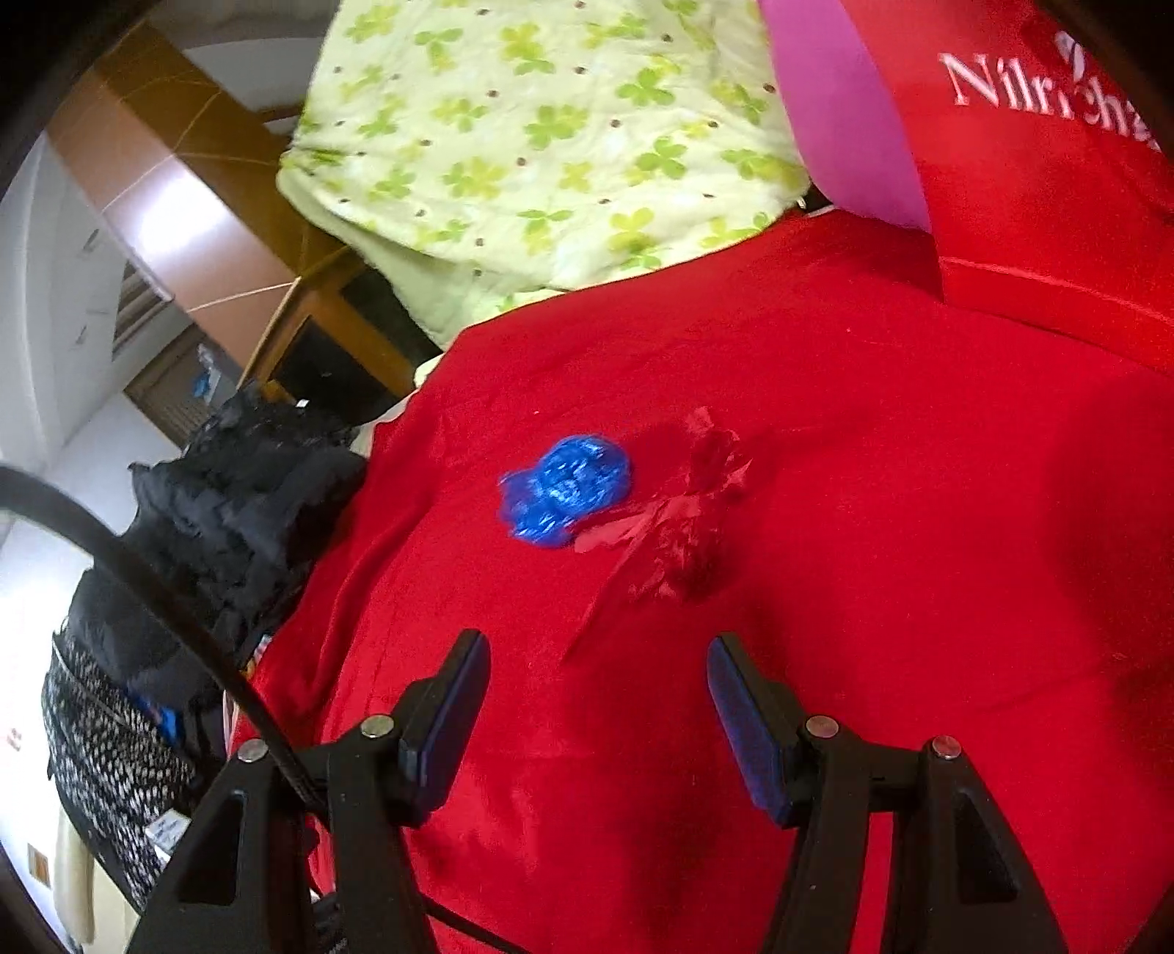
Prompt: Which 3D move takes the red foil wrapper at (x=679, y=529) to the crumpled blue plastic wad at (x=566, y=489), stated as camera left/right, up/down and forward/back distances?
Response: left 6.8 cm, then up 2.7 cm, then forward 7.0 cm

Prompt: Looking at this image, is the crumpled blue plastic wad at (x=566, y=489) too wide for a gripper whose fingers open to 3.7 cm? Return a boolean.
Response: true

